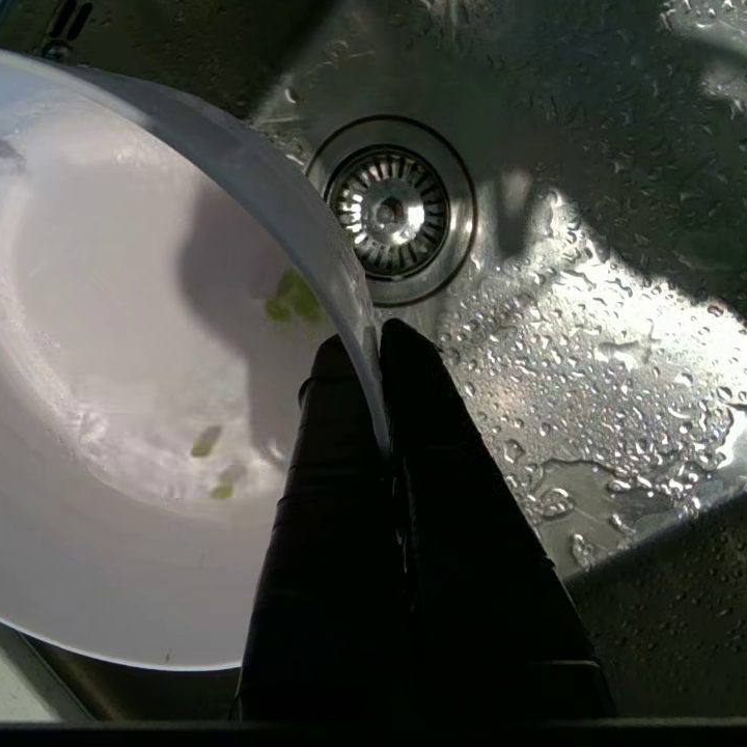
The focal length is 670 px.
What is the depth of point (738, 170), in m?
0.331
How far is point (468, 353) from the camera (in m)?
0.423
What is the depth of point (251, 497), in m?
0.171
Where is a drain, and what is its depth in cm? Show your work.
Position in the image: (388, 174)
Endpoints: (360, 123), (444, 283)
Apparent span = √((444 − 360)² + (283 − 123)²) = 181 px
Actual span ≈ 10.8 cm
Depth = focal length × actual span ÷ apparent span = 670 × 10.8 ÷ 181 = 40.0 cm
